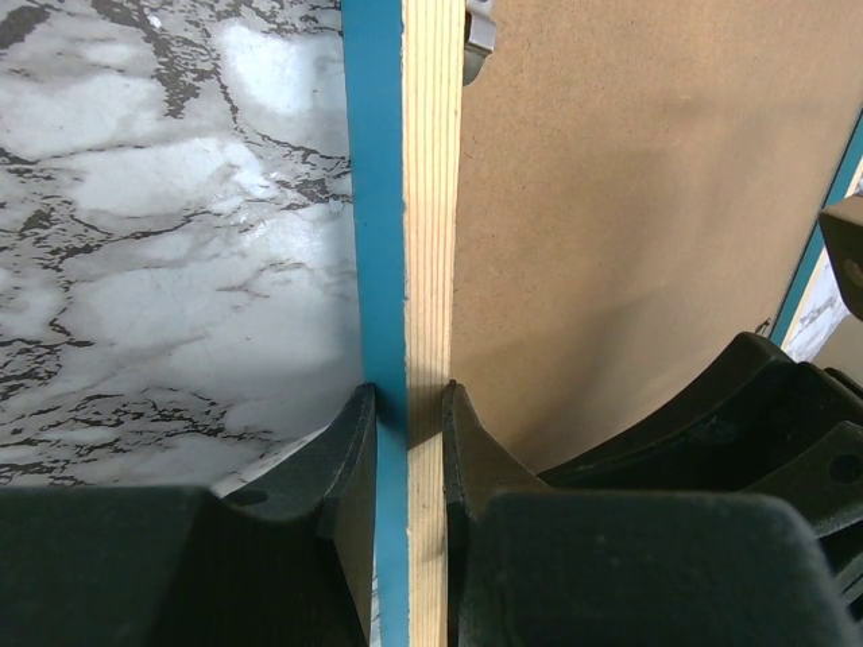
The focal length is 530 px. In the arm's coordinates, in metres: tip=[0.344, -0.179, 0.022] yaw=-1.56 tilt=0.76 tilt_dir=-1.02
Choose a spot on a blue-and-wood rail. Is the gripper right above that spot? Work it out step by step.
Blue-and-wood rail: at (420, 202)
Spot straight below the gripper: (412, 396)
Error right in the image ~ -0.004 m
Error up in the image ~ 0.059 m
Image right, in the arm's axes = (cos(yaw), sin(yaw)) = (cos(-1.56), sin(-1.56)) = (0.011, -1.000)
Image up, in the arm's axes = (-sin(yaw), cos(yaw)) = (1.000, 0.011)
Move = error right * image right + error up * image up = -0.004 * (0.011, -1.000) + 0.059 * (1.000, 0.011) = (0.059, 0.005) m
Goal = tip + move = (0.344, -0.179) + (0.059, 0.005) = (0.403, -0.174) m
Distance to move = sqrt(0.059**2 + 0.005**2) = 0.059 m
Lined up (within 0.02 m)? 0.059 >= 0.02, so no
